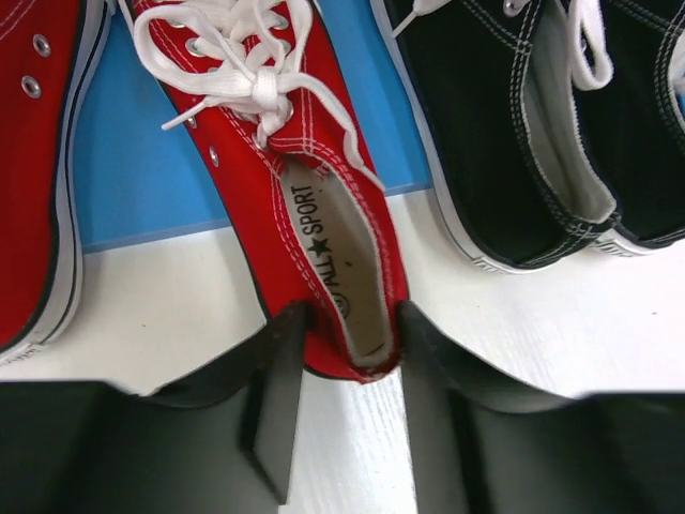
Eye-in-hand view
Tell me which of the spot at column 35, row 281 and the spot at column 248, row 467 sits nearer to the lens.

The spot at column 248, row 467.

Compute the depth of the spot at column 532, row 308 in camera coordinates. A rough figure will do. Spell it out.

Two hundred twenty-four millimetres.

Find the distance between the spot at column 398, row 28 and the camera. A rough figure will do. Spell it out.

Two hundred nine millimetres.

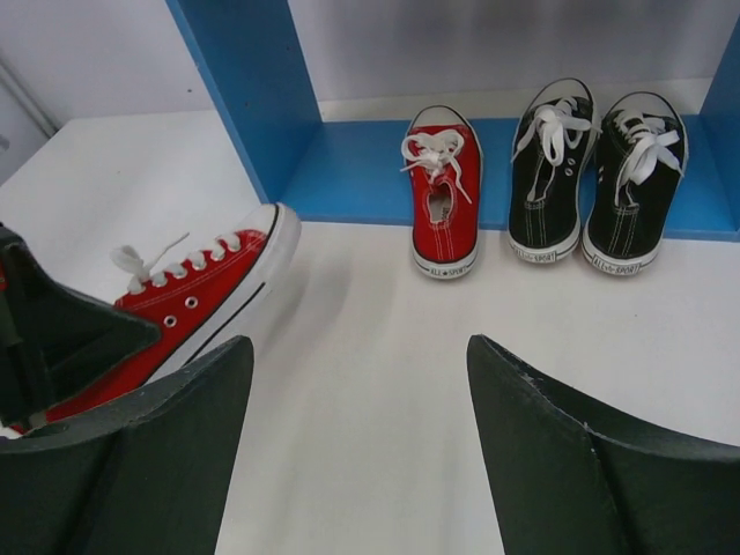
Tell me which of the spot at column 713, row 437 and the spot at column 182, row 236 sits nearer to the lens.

The spot at column 713, row 437.

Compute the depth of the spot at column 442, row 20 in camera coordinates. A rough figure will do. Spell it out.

Six hundred nine millimetres.

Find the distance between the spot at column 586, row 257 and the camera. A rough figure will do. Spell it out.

Four hundred twenty-two millimetres.

